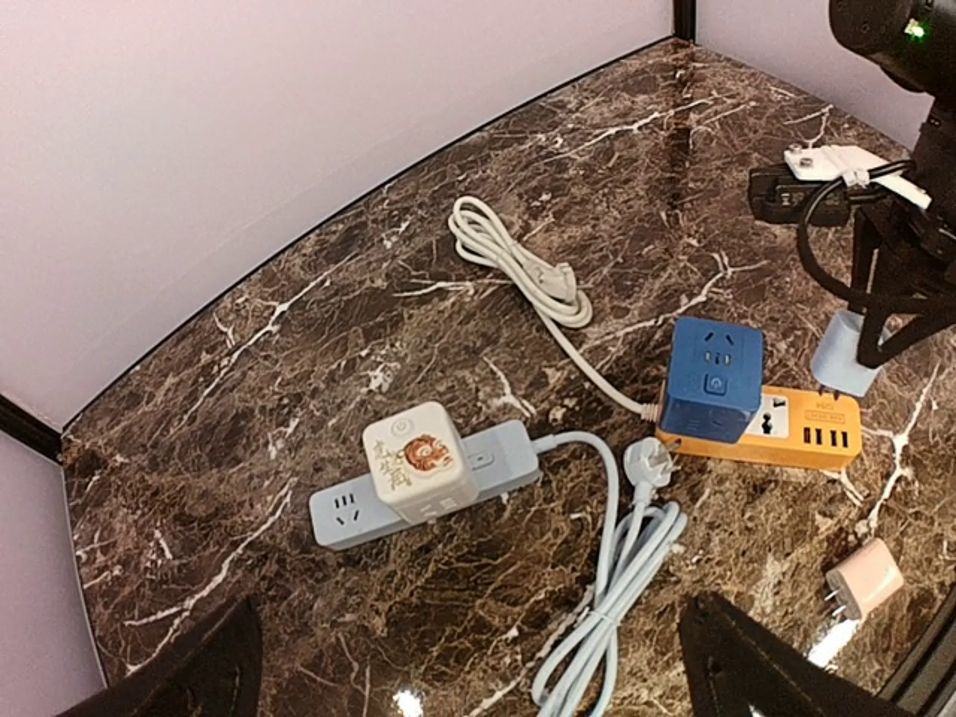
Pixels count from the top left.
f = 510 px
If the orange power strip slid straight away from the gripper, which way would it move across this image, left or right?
right

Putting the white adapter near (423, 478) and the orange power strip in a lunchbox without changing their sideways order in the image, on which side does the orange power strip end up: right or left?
right

